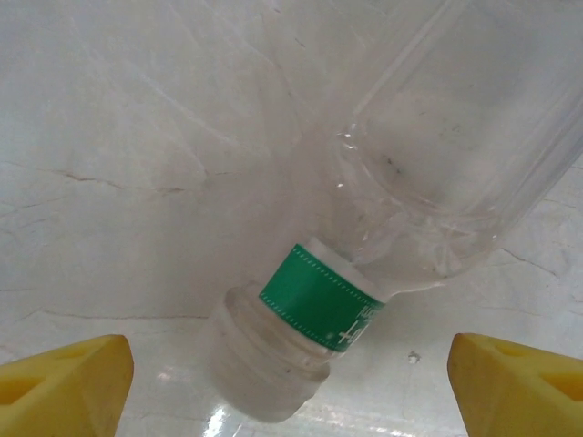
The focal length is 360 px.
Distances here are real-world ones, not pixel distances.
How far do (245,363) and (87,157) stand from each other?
99mm

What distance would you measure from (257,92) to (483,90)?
8.7 cm

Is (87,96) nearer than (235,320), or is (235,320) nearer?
(235,320)

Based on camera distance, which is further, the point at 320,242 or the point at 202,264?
the point at 202,264

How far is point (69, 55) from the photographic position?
5.43 inches

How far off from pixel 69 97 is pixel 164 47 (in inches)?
1.64

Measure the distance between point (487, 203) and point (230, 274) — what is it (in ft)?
0.33

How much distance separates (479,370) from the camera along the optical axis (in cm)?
8.0

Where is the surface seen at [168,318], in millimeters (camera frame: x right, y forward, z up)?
(-45, 135, -37)

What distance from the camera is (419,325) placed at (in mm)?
134

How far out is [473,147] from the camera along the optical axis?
0.14m

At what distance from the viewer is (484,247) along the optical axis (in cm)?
13.5

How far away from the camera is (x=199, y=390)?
13.4 centimetres

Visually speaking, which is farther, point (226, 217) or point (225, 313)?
point (226, 217)

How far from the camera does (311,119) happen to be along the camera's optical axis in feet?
0.45

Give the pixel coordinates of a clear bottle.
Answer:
(437,137)

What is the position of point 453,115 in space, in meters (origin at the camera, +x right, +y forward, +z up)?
(0.064, 0.137, 0.040)

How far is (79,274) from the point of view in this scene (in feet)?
0.45
